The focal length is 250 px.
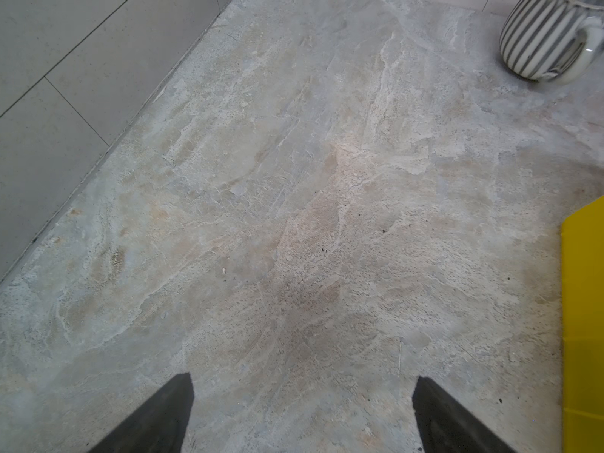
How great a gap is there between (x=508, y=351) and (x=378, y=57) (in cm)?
32.7

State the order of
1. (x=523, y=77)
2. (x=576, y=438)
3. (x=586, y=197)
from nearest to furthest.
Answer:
(x=576, y=438), (x=586, y=197), (x=523, y=77)

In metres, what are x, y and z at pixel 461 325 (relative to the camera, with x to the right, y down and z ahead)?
(0.126, 0.073, 0.195)

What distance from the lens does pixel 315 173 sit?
25.7 cm

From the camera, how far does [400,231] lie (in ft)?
0.750

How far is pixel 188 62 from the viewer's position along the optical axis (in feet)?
1.089

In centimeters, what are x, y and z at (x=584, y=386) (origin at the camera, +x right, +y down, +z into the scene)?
(18.7, 9.8, 16.0)

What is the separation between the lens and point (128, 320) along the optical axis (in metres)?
0.203

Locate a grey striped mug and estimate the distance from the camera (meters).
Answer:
[557, 39], 0.253 meters

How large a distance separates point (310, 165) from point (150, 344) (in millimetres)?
200

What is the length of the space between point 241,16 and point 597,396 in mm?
512

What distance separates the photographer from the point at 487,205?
0.238 m

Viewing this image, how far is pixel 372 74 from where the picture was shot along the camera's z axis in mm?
315

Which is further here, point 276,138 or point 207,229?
point 276,138

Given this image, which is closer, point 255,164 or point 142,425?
point 142,425

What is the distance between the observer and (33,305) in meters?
0.209

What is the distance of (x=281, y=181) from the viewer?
0.254 metres

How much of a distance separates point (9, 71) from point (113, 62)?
0.293 ft
